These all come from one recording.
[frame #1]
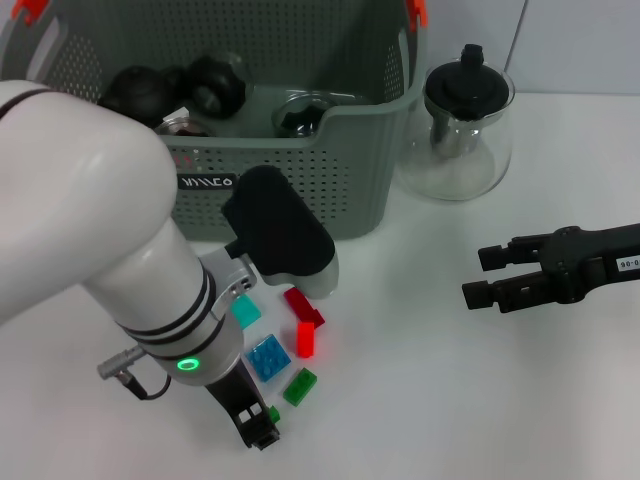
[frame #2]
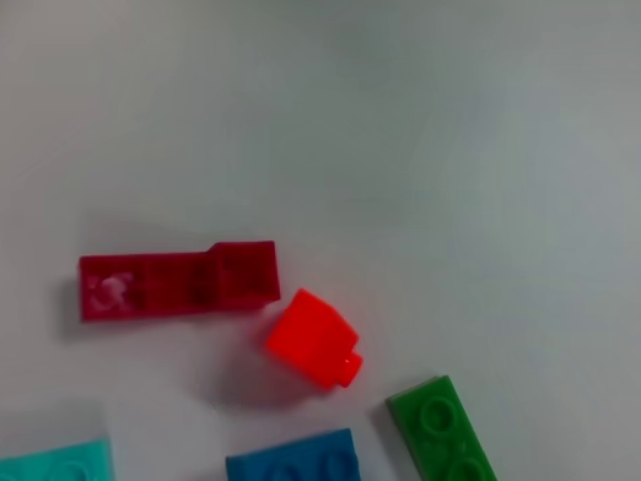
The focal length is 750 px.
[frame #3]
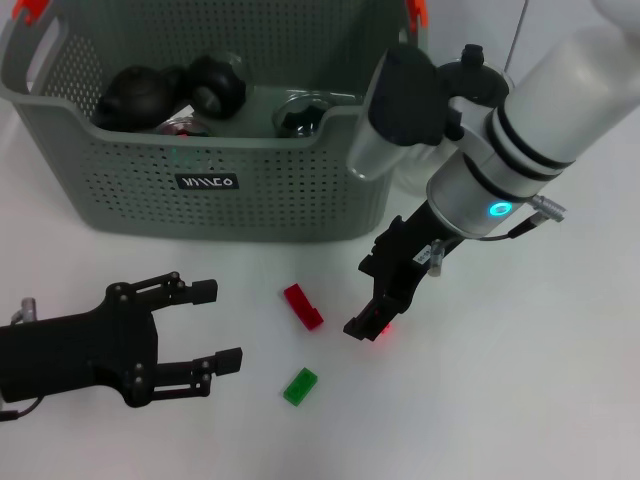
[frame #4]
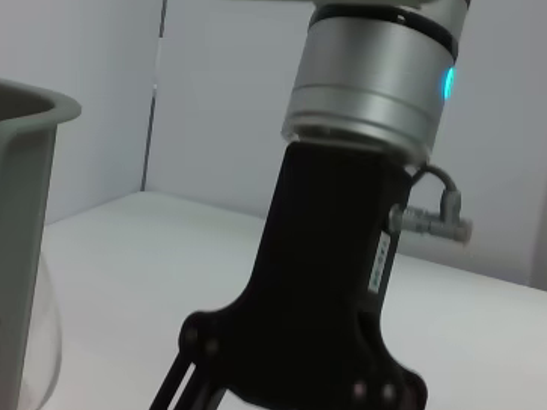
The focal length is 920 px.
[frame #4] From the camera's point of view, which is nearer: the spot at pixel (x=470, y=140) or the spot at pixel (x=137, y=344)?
The spot at pixel (x=137, y=344)
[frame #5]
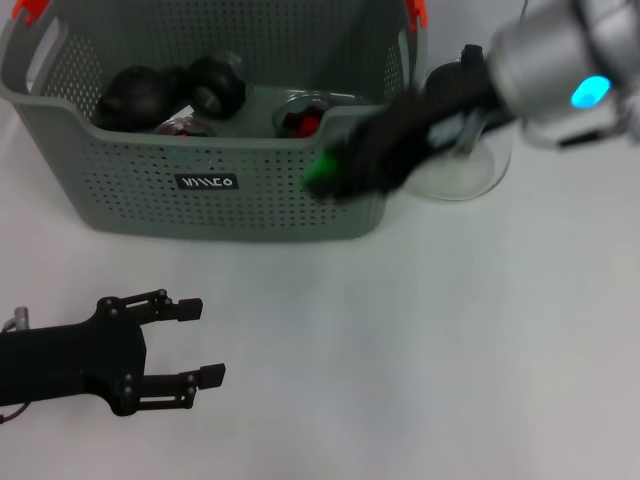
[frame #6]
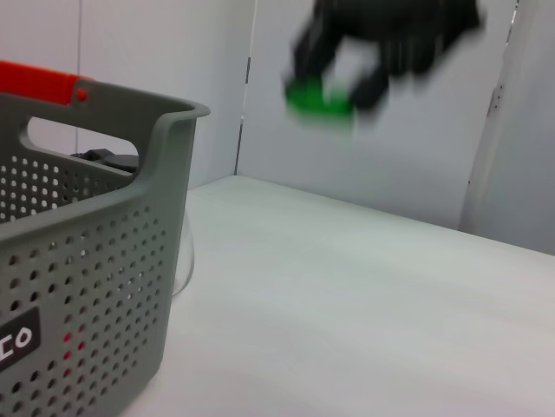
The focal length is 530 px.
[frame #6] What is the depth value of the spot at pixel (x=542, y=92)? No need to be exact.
772 mm
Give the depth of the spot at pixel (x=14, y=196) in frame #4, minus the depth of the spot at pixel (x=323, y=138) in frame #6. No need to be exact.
-586 mm
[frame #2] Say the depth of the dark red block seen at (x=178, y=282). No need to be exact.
188 mm
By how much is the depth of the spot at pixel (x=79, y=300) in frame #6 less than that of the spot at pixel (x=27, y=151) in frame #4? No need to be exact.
46 mm
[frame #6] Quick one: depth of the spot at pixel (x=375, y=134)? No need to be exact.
862 mm
